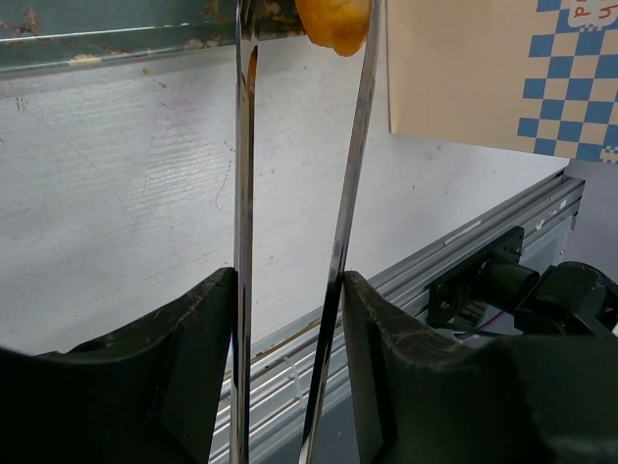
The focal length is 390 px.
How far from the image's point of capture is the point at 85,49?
17.9 cm

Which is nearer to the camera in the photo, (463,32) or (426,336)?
(426,336)

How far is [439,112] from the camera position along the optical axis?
28.7 cm

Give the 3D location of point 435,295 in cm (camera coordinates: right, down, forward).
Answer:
(15.0, 7.6, 46.0)

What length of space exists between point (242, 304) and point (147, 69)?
0.14 m

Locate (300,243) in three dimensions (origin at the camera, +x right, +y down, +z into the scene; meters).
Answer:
(-0.007, 0.009, 0.307)

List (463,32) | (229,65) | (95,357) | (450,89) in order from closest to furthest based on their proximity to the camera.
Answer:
(95,357) → (229,65) → (463,32) → (450,89)

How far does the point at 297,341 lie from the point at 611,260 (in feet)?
1.99

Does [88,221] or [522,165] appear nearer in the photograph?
[88,221]

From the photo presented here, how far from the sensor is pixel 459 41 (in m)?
0.26

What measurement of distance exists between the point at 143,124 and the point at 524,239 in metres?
0.56

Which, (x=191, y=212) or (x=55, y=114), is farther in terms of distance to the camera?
(x=191, y=212)

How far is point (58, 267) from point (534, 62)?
29.6cm

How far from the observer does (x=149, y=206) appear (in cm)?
22.4

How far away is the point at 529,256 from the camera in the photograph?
0.61 m

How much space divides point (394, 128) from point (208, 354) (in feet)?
0.87

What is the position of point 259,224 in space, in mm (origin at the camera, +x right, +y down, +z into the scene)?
(-36, -6, 276)

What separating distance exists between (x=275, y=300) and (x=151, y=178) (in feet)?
0.46

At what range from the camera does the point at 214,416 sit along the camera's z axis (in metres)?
0.12

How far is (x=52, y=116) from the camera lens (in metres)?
0.18

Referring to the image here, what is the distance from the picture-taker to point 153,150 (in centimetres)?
21.5

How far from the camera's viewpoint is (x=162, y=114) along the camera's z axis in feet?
0.70

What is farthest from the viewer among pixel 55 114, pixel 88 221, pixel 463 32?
pixel 463 32
